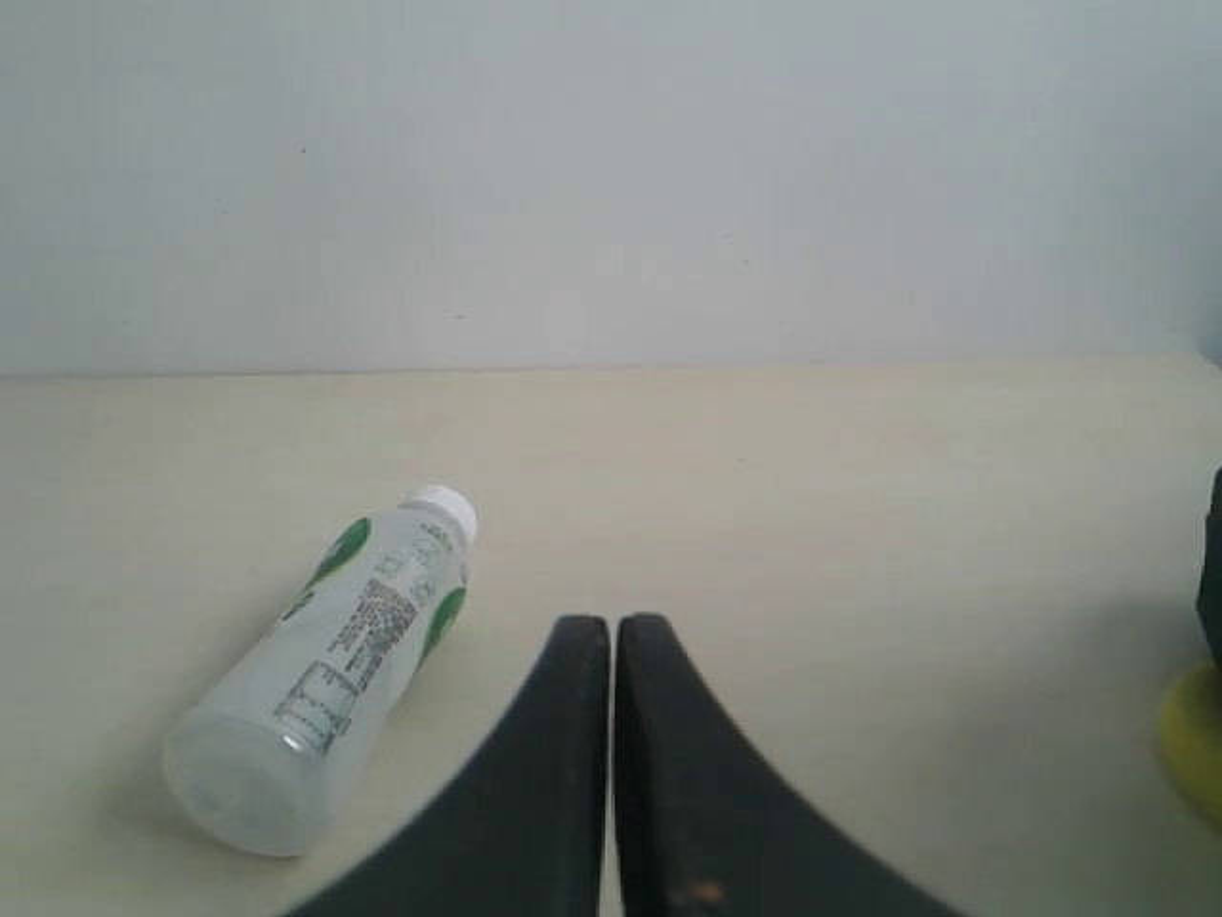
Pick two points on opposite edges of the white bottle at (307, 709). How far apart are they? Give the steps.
True size: about 17.3 cm
Opposite edges: (204, 828), (476, 518)
Apparent size = sqrt((476 - 204)^2 + (828 - 518)^2) = 412 px
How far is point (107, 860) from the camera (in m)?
0.34
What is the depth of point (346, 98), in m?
0.60
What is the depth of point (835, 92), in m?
0.60
